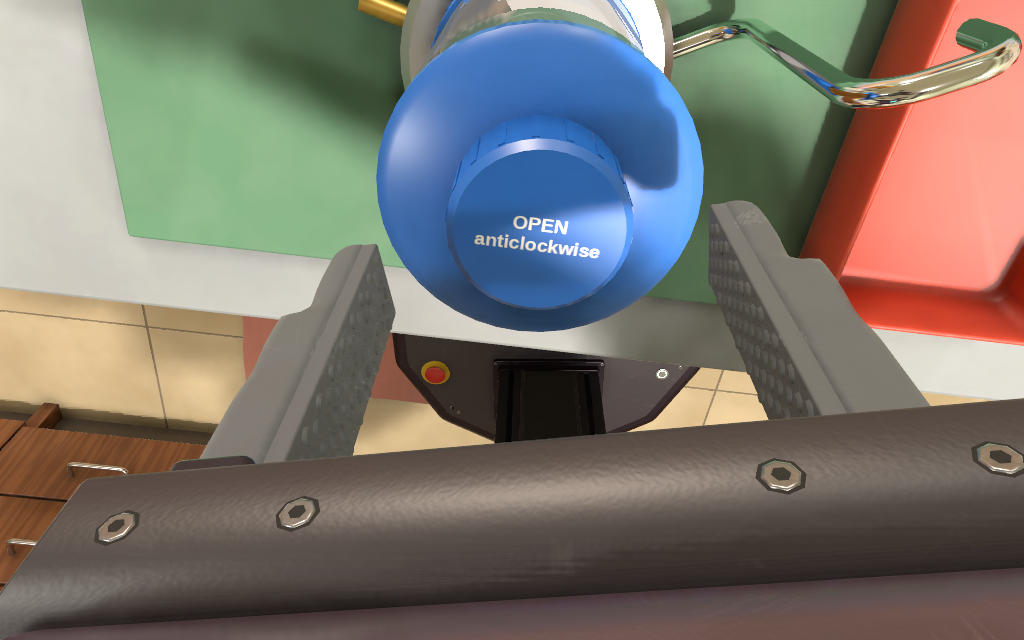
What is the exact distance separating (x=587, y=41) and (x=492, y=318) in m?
0.09

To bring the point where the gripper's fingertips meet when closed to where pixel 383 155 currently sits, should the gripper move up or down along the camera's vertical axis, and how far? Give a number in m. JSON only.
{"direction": "up", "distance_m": 0.031}

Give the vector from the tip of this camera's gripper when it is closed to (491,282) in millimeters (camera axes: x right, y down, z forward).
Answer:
(-13, 4, 20)

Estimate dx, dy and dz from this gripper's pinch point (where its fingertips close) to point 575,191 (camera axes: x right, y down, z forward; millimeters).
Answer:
(8, -18, 5)

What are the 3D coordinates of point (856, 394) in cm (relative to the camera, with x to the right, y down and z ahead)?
(4.7, 1.0, 9.5)

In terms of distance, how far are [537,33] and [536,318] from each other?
0.08 meters

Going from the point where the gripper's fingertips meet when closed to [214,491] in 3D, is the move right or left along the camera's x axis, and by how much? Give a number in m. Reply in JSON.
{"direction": "left", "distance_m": 0.042}

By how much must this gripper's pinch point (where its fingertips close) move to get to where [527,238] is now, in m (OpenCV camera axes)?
(-0.004, -0.007, 0.013)

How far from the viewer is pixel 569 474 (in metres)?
0.07

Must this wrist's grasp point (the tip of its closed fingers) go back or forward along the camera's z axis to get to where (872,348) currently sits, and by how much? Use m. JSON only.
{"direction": "back", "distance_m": 0.060}

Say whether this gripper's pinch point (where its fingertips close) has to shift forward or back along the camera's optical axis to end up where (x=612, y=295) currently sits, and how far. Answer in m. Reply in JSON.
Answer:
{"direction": "forward", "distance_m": 0.045}

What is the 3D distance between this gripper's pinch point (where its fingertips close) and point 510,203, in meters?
0.02

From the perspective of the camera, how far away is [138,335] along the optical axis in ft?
4.71

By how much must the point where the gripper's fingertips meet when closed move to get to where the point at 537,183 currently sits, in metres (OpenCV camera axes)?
(-0.001, -0.019, 0.005)

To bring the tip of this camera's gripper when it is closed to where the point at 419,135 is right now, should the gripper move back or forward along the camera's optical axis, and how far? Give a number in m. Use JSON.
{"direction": "forward", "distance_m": 0.020}

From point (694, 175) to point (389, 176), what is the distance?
0.08m

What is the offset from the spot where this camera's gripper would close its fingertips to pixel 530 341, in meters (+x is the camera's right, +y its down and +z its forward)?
(0.004, 0.028, 0.286)

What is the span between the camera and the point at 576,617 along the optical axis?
59 mm

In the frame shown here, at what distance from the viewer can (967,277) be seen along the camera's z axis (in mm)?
402

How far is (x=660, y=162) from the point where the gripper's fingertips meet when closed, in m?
0.05
